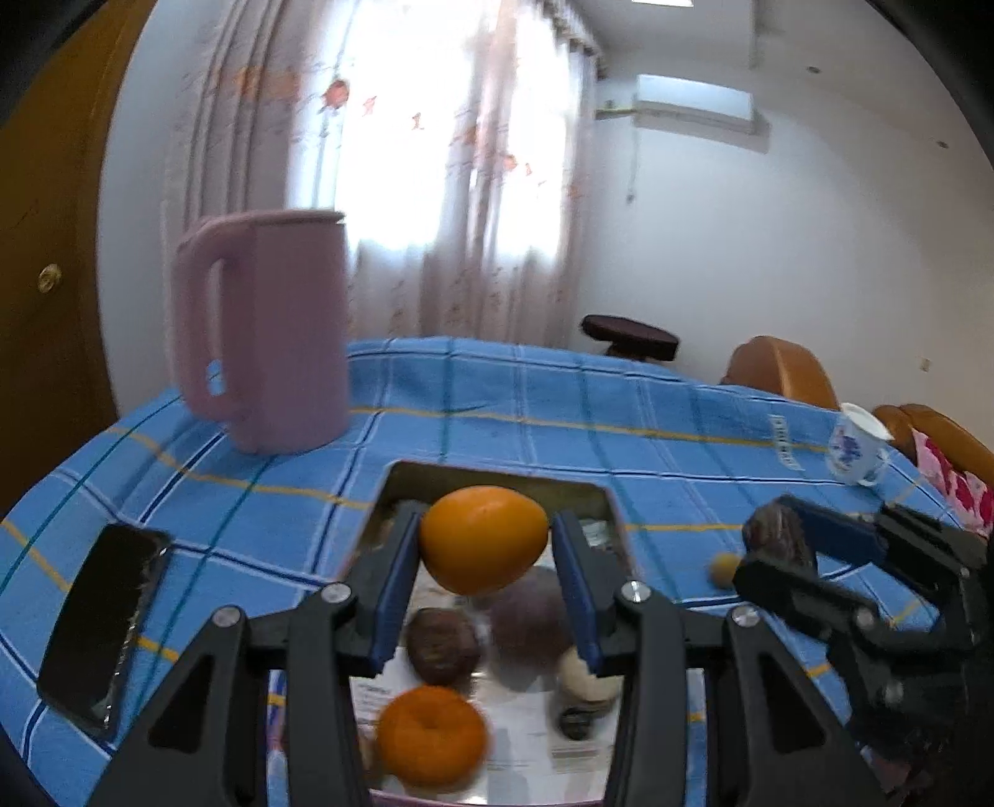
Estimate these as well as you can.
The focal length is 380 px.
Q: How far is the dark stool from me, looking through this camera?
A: 195 centimeters
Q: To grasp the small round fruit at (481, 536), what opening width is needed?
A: 4 centimeters
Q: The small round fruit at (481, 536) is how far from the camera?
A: 10 centimeters
